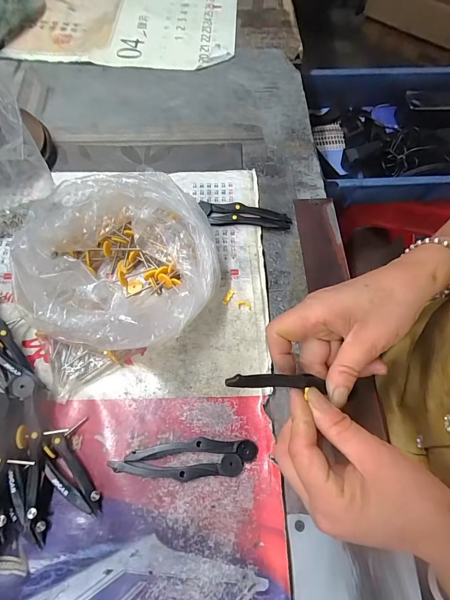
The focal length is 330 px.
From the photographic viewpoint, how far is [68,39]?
0.506 metres

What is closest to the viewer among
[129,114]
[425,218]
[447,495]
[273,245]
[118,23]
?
[447,495]

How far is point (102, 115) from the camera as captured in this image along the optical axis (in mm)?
452

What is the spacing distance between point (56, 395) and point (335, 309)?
0.259 metres

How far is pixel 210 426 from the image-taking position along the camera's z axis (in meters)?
0.304

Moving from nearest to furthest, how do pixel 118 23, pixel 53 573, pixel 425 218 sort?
pixel 53 573, pixel 118 23, pixel 425 218

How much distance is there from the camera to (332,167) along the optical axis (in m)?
0.638

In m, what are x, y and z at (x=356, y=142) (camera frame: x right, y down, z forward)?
(0.246, -0.295, 0.615)

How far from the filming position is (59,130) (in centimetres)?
44.5

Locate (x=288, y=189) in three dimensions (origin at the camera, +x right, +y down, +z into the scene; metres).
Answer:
(0.080, -0.139, 0.414)

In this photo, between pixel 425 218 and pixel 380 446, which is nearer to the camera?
pixel 380 446

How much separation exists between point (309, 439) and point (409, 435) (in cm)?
17.5

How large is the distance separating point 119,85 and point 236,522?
22.27 inches

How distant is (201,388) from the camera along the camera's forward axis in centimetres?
31.7

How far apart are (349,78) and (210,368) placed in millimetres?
660

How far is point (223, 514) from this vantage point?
277mm

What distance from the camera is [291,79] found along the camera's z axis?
49.8 cm

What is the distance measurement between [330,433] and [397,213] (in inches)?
21.79

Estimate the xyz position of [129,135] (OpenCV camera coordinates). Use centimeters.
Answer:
(-12.8, -22.0, 44.1)

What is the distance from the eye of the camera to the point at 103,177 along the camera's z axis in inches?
12.56

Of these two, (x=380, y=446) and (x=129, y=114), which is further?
(x=129, y=114)

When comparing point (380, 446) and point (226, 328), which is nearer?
point (380, 446)

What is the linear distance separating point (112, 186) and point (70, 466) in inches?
10.12
